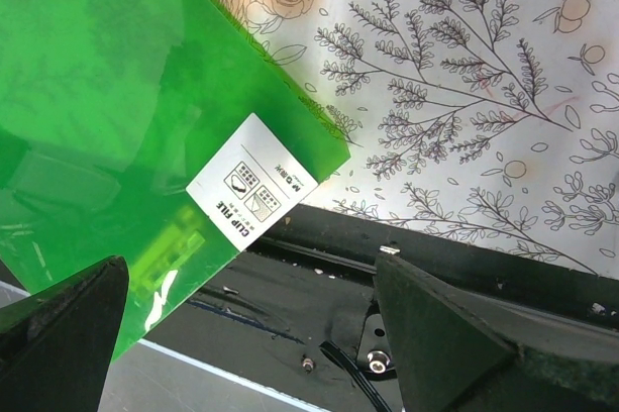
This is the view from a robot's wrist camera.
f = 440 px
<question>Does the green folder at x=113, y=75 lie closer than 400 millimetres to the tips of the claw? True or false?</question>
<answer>True</answer>
